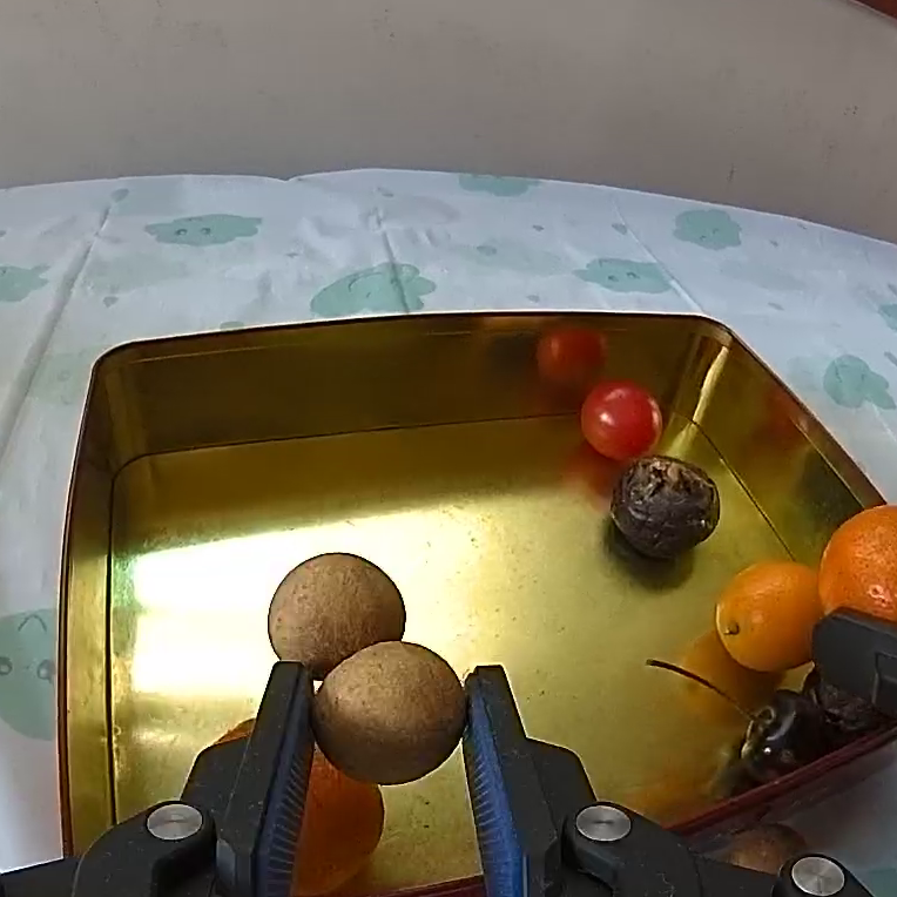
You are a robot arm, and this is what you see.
When the brown round fruit seen at (x=390, y=710) is pulled away from the red tomato seen at (x=618, y=415), which side of the brown round fruit seen at (x=390, y=710) goes last, right or left? Format: JSON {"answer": "right"}
If the dark wrinkled fruit seen at (x=663, y=510) were knocked straight sideways toward the farther of the photo's left and right edges, which edge would it head for, left or right? Format: JSON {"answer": "left"}
In a y-up frame laid over the photo, is the y component of the offset vector from the dark wrinkled fruit seen at (x=663, y=510) toward the brown round fruit seen at (x=390, y=710) positive or negative? Format: JSON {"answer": "negative"}
Suppose a leash fixed at the camera lets a toy go as far as the brown round fruit seen at (x=390, y=710) at most. Could the toy get to the dark wrinkled fruit seen at (x=663, y=510)? Format: JSON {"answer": "no"}
From the camera's view, which of left or right makes the statement 'the red tomato seen at (x=618, y=415) lies to the ___ of the brown round fruit seen at (x=390, y=710)' untrue? Format: JSON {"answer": "left"}
Suppose a laser rangefinder on the camera measures both. Which reflection returns sooner, the brown round fruit seen at (x=390, y=710) or the dark wrinkled fruit seen at (x=663, y=510)? Format: JSON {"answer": "the brown round fruit"}
